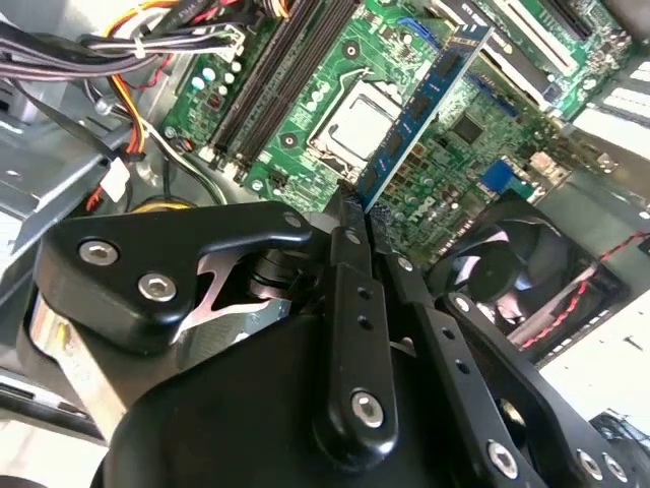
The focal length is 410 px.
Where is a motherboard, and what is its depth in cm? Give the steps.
Position in the image: (295, 111)
Edges: (164, 132), (570, 132)
Apparent size = 570 - 164 = 406 px
Real size ~ 26.3 cm
Depth = focal length * real size / apparent size = 410 * 26.3 / 406 = 26.6 cm
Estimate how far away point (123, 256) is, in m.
0.074
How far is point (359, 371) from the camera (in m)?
0.069
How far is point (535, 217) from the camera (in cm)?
24.3
